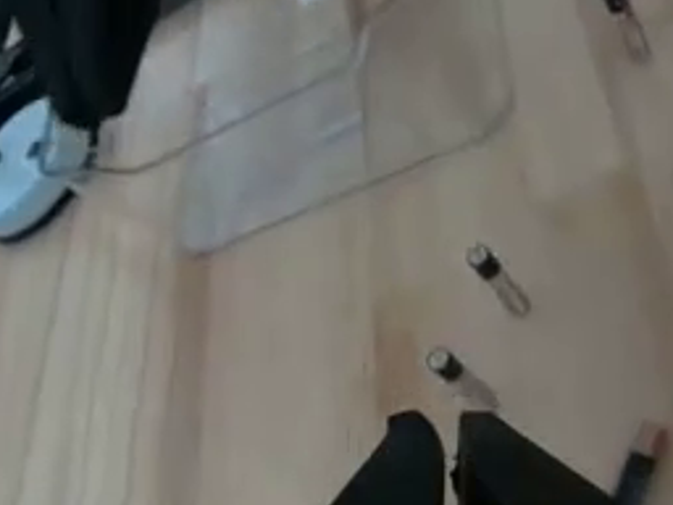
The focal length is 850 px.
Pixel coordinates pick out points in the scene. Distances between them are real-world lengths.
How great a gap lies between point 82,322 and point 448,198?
27.3 cm

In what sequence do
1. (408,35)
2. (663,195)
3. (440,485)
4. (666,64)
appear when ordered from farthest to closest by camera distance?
(408,35)
(666,64)
(663,195)
(440,485)

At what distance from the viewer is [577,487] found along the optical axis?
79 mm

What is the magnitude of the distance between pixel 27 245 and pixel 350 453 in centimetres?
38.6

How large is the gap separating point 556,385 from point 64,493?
29.9cm

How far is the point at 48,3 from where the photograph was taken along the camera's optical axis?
16.5 cm

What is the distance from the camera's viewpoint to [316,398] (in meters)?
0.42

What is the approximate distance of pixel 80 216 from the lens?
64.6cm

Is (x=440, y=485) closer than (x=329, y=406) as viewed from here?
Yes

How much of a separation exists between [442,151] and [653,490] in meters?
0.22

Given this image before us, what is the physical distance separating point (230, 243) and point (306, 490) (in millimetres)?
182

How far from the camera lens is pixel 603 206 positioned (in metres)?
0.38

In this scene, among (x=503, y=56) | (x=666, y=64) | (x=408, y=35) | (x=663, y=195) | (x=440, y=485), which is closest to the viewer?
(x=440, y=485)

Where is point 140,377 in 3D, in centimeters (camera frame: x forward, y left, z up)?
(50.6, 11.6, -7.5)

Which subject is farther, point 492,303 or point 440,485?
point 492,303

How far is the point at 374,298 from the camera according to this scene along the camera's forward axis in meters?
0.43

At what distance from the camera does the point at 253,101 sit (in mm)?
593

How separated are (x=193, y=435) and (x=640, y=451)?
9.44 inches

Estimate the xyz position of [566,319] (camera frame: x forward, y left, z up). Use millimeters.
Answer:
(363, -99, -29)

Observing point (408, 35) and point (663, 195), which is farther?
point (408, 35)

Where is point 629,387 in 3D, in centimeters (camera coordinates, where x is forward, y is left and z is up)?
(32.9, -11.5, -5.3)

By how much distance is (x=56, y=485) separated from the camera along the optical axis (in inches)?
19.59

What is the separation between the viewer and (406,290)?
42.3 cm
